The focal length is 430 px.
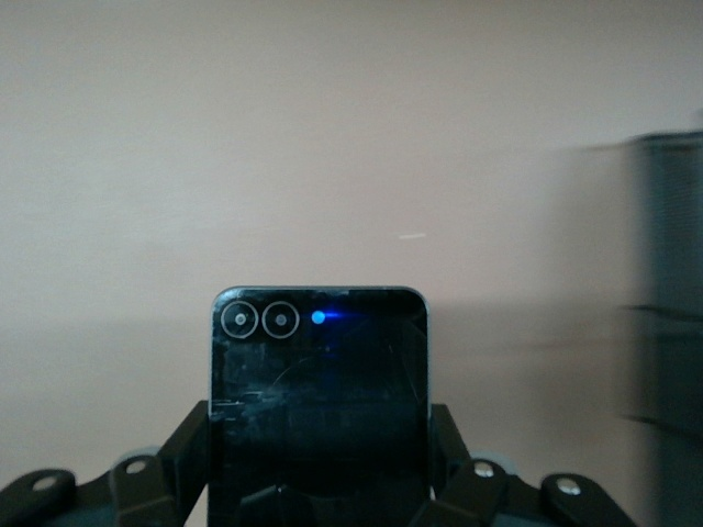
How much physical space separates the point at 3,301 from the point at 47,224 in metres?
0.062

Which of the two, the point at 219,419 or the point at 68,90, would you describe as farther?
the point at 68,90

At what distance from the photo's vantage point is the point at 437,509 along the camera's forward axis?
0.295ft

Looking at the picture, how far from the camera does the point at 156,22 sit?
0.308 metres

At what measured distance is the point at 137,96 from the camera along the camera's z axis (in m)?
0.307

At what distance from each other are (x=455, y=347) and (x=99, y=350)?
0.858 feet

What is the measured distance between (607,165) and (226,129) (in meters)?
0.295

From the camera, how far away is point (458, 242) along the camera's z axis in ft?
1.061

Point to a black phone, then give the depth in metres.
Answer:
[319,384], 0.147 metres

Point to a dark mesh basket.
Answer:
(665, 318)

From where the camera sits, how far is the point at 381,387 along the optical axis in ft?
0.483

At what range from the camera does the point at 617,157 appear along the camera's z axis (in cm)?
33.2

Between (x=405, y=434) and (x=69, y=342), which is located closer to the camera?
(x=405, y=434)

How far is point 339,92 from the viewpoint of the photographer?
1.041 ft

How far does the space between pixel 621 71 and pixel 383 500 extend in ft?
1.183

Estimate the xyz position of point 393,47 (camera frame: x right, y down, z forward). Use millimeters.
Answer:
(30, -165, 320)

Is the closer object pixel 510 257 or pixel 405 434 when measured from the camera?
pixel 405 434

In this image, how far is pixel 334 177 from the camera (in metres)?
0.317

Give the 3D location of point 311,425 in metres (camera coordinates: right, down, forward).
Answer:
(-0.015, 0.055, 0.147)
